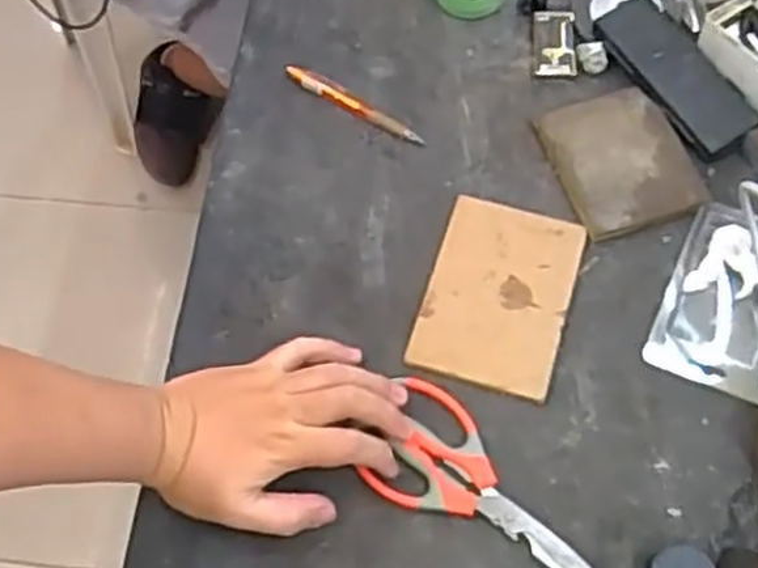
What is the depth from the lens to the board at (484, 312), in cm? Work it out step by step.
Edges: (521, 209), (473, 385)
Physical size across the view: about 13.7 cm
Size in pixels = sqrt((521 - 473)^2 + (385 - 209)^2) = 182 px
Focal length: about 940 px
Depth = focal length * physical size / size in pixels = 940 * 13.7 / 182 = 70.8 cm
